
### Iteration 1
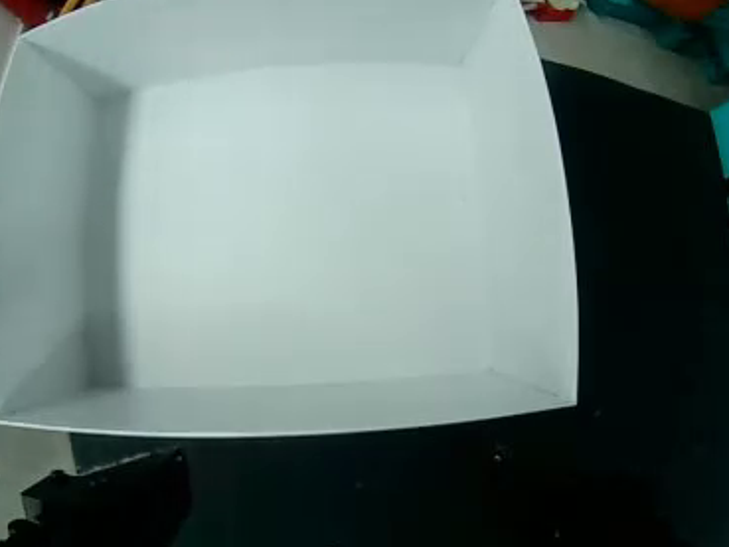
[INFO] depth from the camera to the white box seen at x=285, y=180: 34.7 centimeters.
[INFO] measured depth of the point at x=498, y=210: 31.7 centimeters.
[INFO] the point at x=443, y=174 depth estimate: 35.8 centimeters.

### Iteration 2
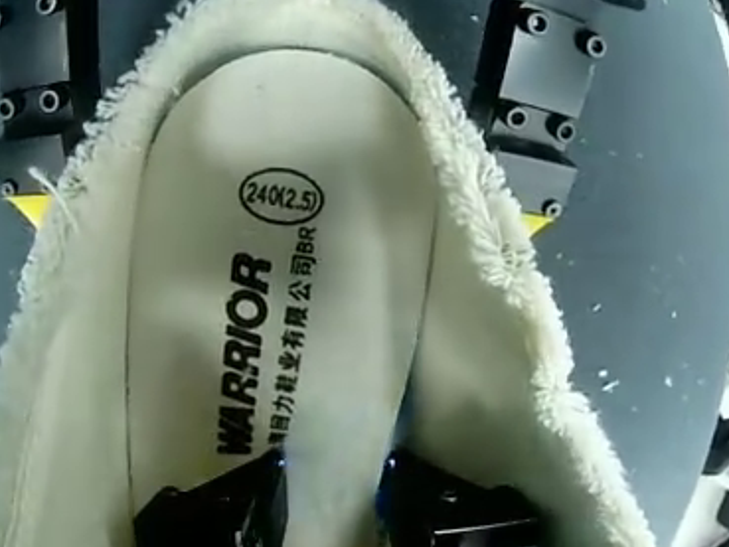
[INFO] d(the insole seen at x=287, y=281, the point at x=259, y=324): 1.2 centimeters.

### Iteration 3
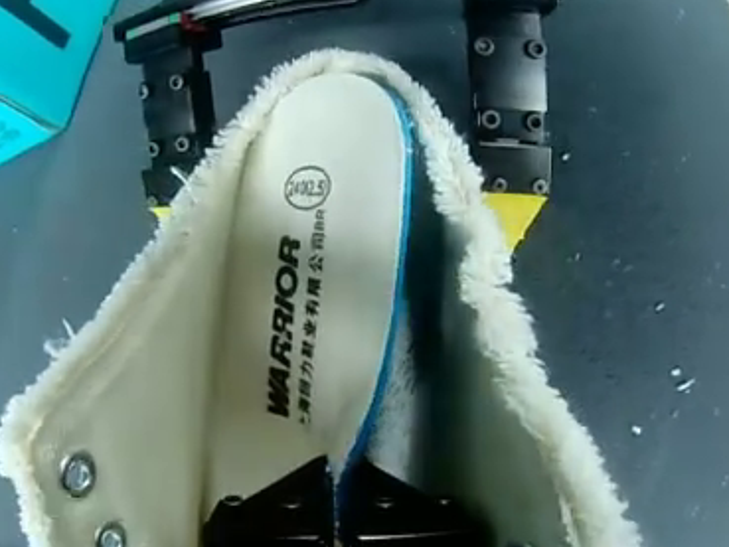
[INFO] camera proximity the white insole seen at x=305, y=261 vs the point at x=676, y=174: The white insole seen at x=305, y=261.

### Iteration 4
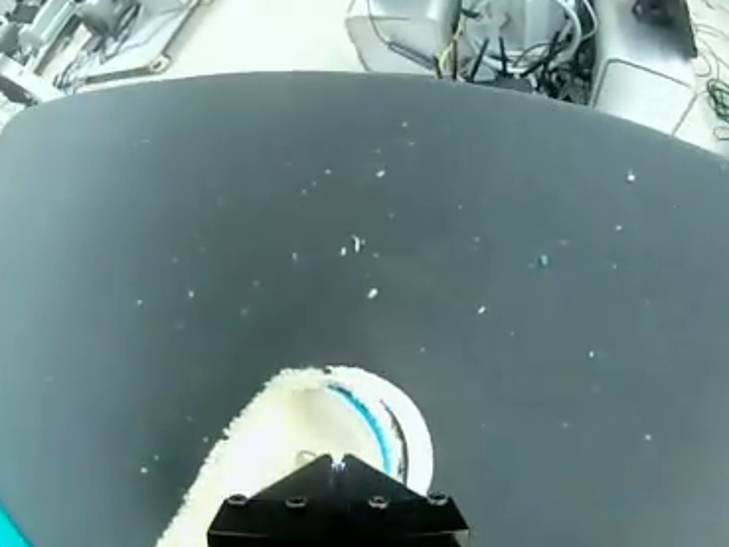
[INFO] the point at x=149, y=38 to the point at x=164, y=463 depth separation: 121.6 centimeters.
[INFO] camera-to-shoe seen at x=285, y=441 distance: 12.6 centimeters.
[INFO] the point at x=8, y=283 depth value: 28.2 centimeters.
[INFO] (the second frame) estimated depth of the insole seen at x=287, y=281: 8.9 centimeters.
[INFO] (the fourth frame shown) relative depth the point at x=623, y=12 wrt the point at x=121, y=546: 46.1 centimeters.
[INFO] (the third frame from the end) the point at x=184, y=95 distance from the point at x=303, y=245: 4.2 centimeters.
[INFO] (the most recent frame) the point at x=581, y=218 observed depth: 17.1 centimeters.
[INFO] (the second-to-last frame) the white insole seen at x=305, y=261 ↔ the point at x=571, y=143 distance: 11.3 centimeters.
